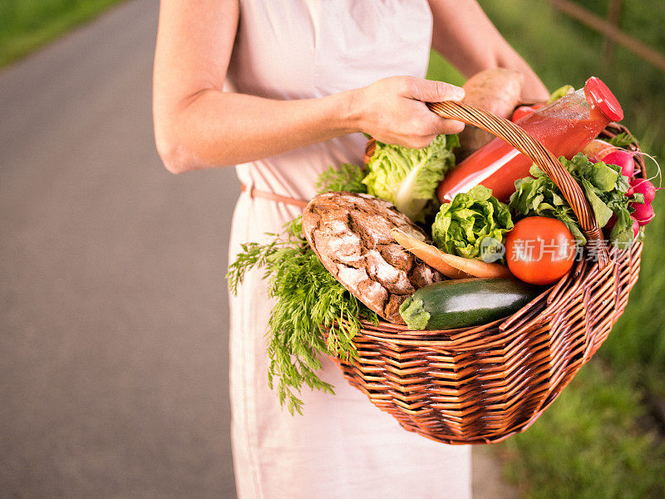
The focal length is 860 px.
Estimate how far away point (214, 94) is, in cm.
96.4
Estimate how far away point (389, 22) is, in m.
1.059
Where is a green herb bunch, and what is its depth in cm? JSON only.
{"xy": [301, 312], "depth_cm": 93.2}
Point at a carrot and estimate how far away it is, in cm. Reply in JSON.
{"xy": [449, 260], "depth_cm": 93.0}
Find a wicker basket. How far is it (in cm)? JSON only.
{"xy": [505, 348], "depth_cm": 84.5}
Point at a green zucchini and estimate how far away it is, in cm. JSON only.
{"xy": [465, 302], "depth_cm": 87.4}
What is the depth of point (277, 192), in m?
1.111
